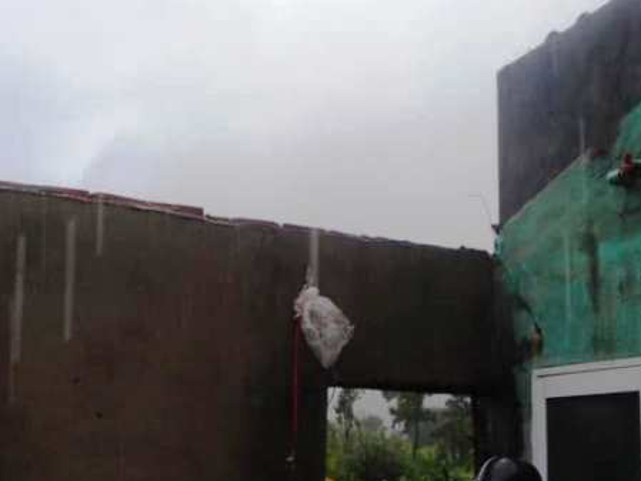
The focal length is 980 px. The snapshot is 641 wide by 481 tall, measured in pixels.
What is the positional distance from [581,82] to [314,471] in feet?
8.01

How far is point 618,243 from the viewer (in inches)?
185

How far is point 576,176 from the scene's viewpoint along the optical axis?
505cm

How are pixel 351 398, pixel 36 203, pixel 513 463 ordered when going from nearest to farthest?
pixel 513 463, pixel 36 203, pixel 351 398

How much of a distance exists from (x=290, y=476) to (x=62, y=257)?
61.4 inches

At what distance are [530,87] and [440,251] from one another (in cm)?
106

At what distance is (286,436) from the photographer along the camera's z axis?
493 cm

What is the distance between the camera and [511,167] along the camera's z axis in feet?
18.4

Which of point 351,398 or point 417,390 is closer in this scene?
point 417,390

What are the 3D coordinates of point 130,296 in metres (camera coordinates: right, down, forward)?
(-0.90, 0.26, 4.65)

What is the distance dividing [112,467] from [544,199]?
2634 mm

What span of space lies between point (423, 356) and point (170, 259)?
1533mm

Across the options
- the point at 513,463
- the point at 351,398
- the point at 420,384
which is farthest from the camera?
the point at 351,398

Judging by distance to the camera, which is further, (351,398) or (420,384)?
(351,398)

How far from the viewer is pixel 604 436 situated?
455cm

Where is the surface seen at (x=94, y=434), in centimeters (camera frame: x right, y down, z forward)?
(-103, 89, 447)

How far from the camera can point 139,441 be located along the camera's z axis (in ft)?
15.0

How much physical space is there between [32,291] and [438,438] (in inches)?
908

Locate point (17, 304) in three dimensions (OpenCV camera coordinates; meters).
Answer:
(-1.35, 0.29, 4.39)

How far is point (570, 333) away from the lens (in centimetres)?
495

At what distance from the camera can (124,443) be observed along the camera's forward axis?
453 centimetres

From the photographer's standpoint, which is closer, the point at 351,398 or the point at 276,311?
the point at 276,311

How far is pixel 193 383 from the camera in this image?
4.74 meters
